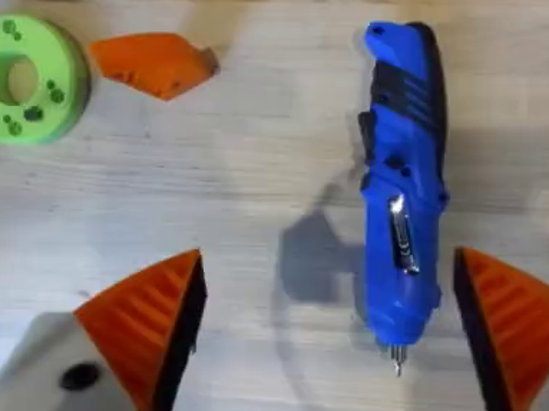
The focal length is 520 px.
**Question:** The blue screwdriver seen at <403, 122>: how wide? Roughly is fine. Use a full sentence.
**Answer:** The physical width of the blue screwdriver seen at <403, 122> comes out to 2 inches.

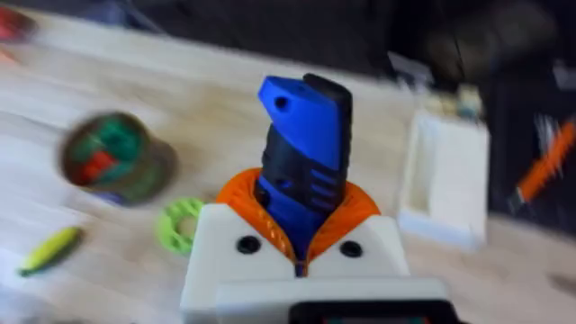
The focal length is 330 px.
**Question:** The bucket seen at <137, 161>: how wide? Roughly is fine. Use a full sentence.
**Answer:** The physical width of the bucket seen at <137, 161> comes out to 6 inches.

